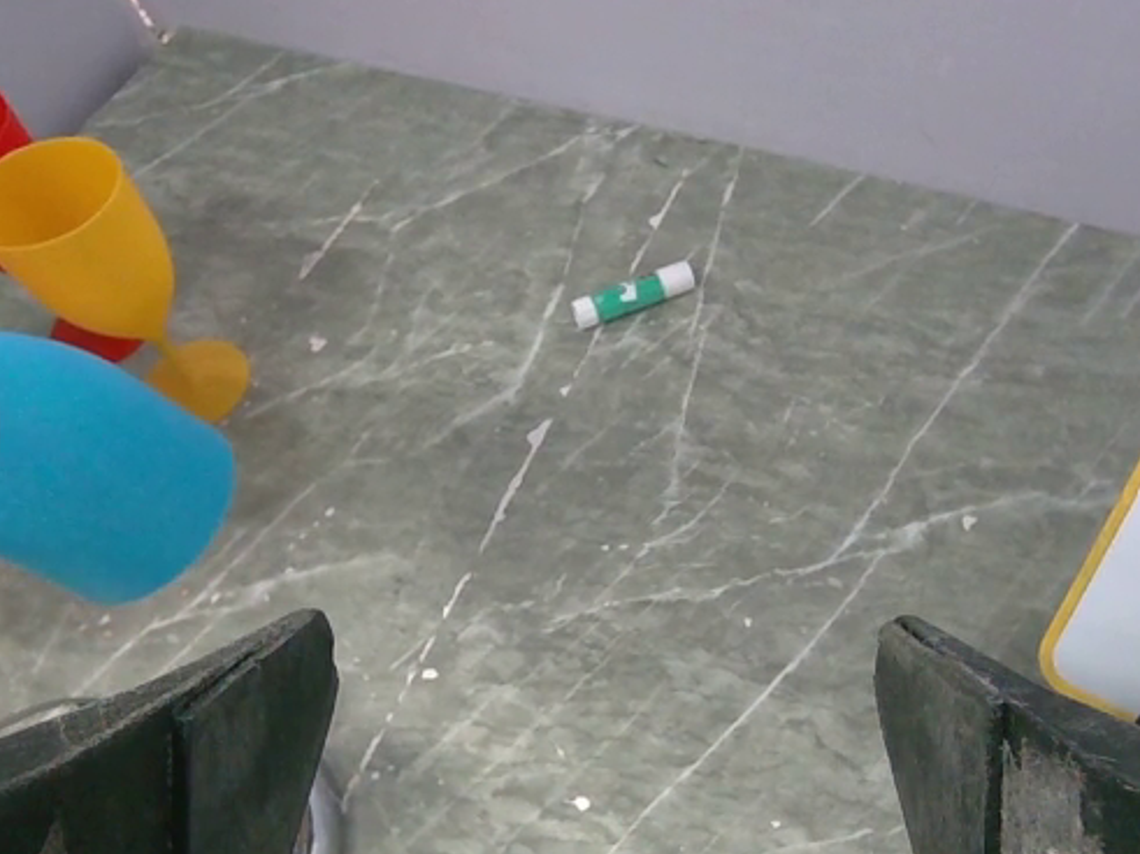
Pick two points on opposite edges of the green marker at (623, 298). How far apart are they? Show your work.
Real span ≈ 8.3 cm
Opposite edges: (574, 317), (692, 273)
Span in pixels = sqrt((692 - 574)^2 + (317 - 273)^2) = 126 px
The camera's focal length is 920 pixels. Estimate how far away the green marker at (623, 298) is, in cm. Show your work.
Depth = focal length * real span / span in pixels = 920 * 8.3 / 126 = 60.6 cm
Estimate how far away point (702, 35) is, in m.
0.616
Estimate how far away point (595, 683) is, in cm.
49.4
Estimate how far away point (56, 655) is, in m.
0.528
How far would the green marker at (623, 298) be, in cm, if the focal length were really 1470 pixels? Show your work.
Depth = focal length * real span / span in pixels = 1470 * 8.3 / 126 = 96.8 cm
